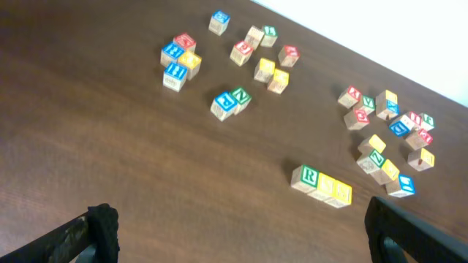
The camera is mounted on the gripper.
Test item: indicate whether the blue-faced cube at pixel 223,106 is located left or right of the gripper.
=> left
remaining gripper advance to the blue-faced cube at pixel 223,106? [centimeters] Leave out the unit.
=> 28.9
